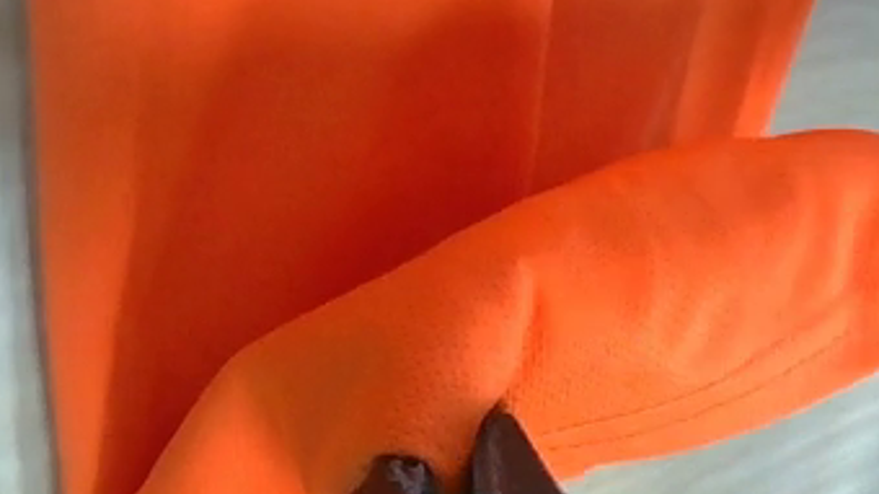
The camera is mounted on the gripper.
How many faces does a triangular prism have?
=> A triangular prism has five faces.
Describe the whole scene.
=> A piece of bright orange fabric, which looks like a garment, lies on a pale grey surface. Part of it is folded over, with a stitched hem along the edge. Two dark gripper fingertips at the bottom of the view are at the cloth.
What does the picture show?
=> It shows a close-up of orange cloth with a stitched hem on a light grey surface, with dark gripper tips at the bottom edge.
Does aligning the hand with the orange t-shirt at 329,63 involve moving right? True or false?
=> False
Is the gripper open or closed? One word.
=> Closed
